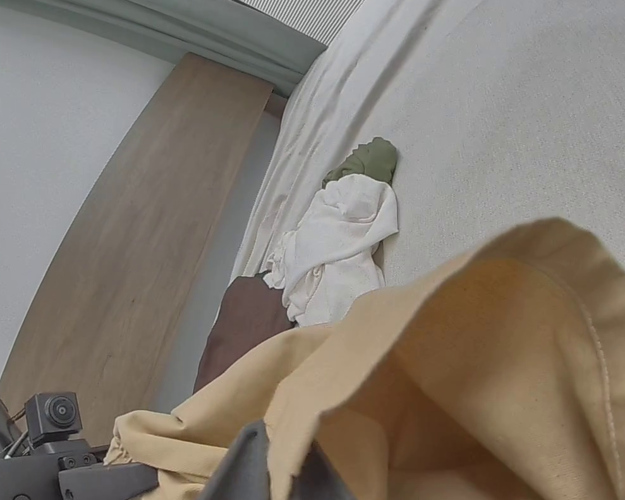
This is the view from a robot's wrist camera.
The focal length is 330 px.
* **viewer distance to point (319,224) (centimeters):** 38.6
* **depth of point (321,160) (centimeters):** 60.3
* **point (105,284) depth estimate (centimeters):** 76.0
* **camera depth of point (442,114) (centimeters):** 32.7
* **point (139,311) distance to camera (centimeters):** 77.7
* **camera range to point (155,310) (centimeters):** 79.9
